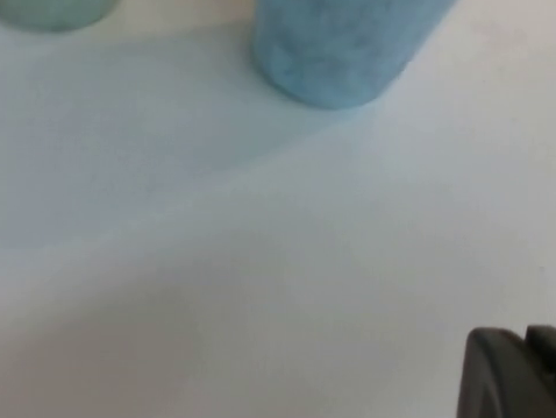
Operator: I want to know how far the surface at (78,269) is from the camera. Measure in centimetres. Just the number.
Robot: 21.3
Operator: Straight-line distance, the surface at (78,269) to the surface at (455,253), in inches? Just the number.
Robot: 5.0
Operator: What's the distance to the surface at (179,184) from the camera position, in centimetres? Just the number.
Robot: 23.9
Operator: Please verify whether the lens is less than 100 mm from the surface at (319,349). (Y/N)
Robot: N
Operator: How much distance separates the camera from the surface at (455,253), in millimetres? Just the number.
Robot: 245
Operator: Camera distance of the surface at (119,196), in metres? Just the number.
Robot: 0.229
